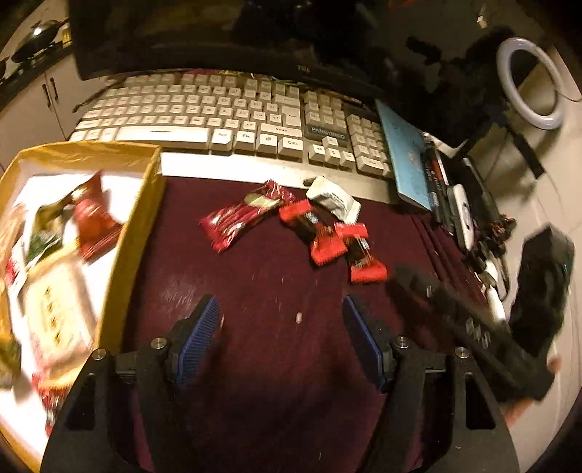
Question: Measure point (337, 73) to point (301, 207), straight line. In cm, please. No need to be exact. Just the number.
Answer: 22

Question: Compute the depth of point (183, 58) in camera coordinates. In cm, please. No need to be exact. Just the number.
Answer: 21

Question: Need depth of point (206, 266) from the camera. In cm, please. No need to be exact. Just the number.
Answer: 17

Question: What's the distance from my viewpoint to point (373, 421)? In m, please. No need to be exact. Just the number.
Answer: 0.13

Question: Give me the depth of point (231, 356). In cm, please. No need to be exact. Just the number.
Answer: 14

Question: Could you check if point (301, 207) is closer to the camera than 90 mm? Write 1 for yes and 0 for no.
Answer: 0

